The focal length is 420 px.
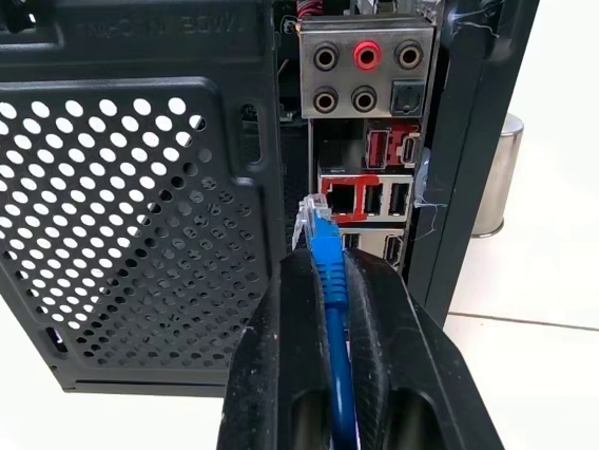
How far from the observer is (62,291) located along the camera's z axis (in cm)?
17.1

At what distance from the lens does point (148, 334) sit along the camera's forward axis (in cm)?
18.8

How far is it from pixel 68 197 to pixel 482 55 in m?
0.138

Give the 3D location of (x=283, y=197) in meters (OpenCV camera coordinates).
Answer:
(-0.006, -0.009, 0.142)

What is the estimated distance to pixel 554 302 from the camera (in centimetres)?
26.0

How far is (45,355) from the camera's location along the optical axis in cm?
20.0

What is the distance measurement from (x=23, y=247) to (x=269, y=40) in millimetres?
123

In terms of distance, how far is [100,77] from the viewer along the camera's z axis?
0.117m

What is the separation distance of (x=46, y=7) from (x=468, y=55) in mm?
113

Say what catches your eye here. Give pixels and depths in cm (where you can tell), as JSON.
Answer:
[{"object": "blue ethernet cable", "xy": [331, 273]}, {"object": "metal can", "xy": [496, 177]}, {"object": "port", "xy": [345, 195], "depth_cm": 14.7}]

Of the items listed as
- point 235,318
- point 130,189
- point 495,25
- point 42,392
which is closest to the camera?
point 495,25

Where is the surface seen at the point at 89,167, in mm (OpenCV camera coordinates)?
(-69, -19, 134)

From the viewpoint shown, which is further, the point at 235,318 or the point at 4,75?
the point at 235,318

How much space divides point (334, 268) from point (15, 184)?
0.386 ft

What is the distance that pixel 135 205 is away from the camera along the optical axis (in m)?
0.143

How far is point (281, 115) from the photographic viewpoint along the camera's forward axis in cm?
13.9

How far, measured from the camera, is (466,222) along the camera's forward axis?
5.82 inches

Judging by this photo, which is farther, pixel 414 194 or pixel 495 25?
pixel 414 194
